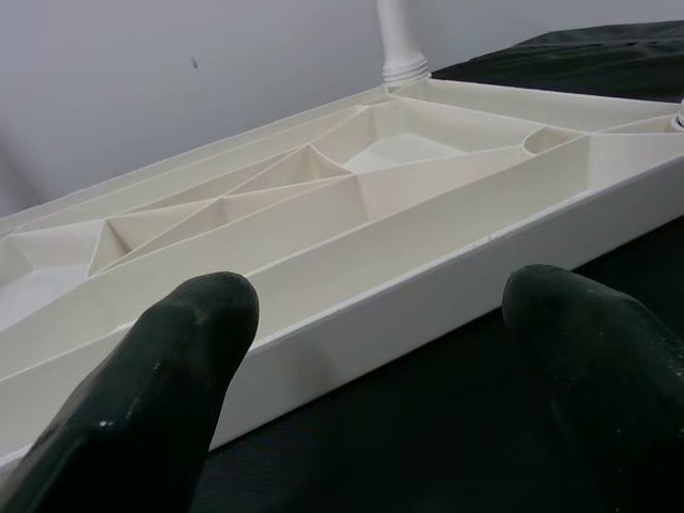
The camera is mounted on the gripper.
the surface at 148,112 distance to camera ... 534mm.
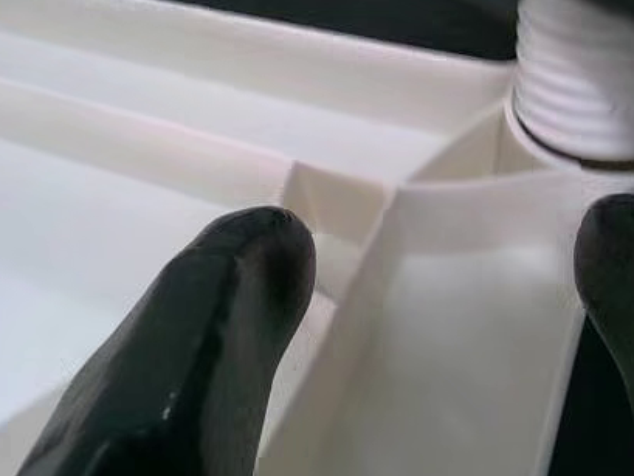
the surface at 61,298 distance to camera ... 197mm.
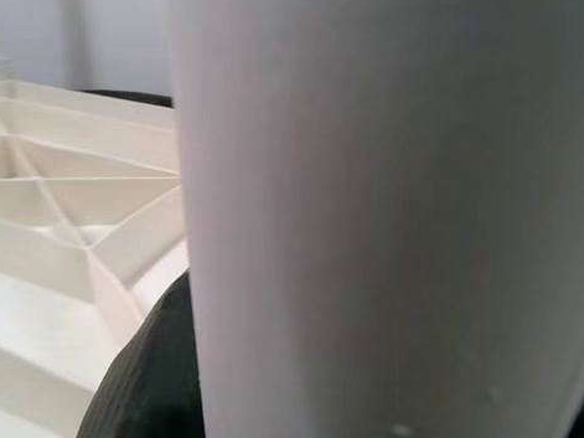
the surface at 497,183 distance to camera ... 48mm.
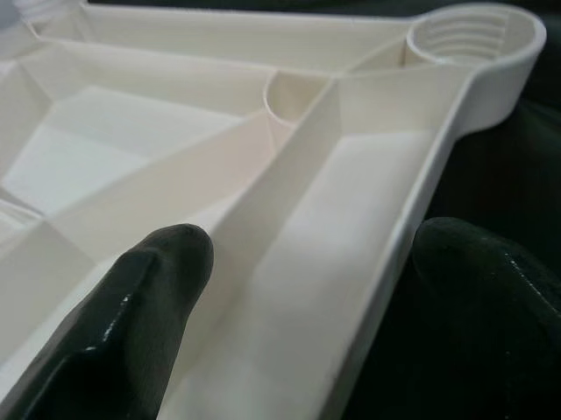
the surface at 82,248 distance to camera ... 145mm.
